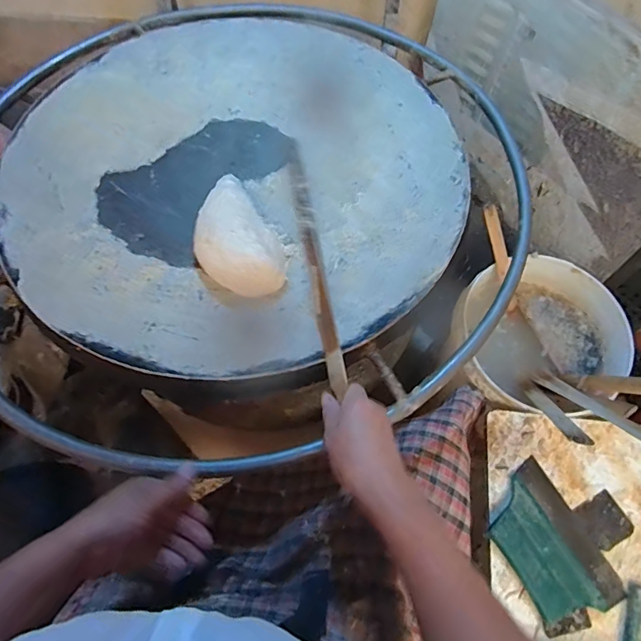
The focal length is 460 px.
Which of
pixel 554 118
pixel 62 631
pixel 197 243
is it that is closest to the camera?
pixel 62 631

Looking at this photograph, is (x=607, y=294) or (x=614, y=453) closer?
(x=614, y=453)

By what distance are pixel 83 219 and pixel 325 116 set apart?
0.36 m

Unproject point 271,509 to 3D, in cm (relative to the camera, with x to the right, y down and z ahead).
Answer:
(-6.7, 26.6, 66.9)

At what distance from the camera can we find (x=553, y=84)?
2.546ft

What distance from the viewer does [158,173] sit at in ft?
2.12

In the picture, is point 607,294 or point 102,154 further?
point 607,294

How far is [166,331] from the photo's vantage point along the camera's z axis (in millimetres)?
551

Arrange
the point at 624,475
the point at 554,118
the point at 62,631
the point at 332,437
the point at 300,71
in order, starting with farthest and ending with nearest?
1. the point at 554,118
2. the point at 300,71
3. the point at 624,475
4. the point at 332,437
5. the point at 62,631

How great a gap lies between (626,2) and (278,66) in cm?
73.7

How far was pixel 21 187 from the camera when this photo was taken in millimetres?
638

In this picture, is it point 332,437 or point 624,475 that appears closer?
point 332,437

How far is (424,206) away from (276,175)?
20.8 centimetres

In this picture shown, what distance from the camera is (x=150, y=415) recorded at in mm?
1264

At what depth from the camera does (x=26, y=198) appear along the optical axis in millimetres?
629

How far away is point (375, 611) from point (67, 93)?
2.707ft

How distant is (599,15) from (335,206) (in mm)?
523

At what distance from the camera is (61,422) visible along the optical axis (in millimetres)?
1320

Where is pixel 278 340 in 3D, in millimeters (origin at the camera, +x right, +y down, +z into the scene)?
(-46, 22, 540)

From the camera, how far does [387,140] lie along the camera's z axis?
67.4cm

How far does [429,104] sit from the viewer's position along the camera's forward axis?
715mm

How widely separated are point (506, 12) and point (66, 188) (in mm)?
778

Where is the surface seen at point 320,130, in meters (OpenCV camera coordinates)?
(0.002, -0.278, 0.669)
